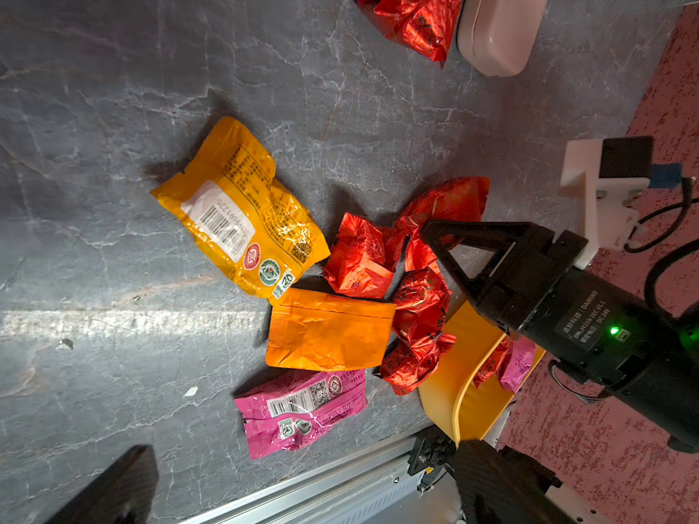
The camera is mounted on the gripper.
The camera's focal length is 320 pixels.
In top-left-origin pixel coordinates, is the y of the pink printed packet at pixel (292, 408) minus the y of the yellow barcode packet at pixel (249, 223) positive or negative? -> Positive
Is the sign of range_to(the yellow barcode packet at pixel (249, 223)) minus range_to(the pink printed packet at pixel (292, 408)) negative or positive? -> Negative
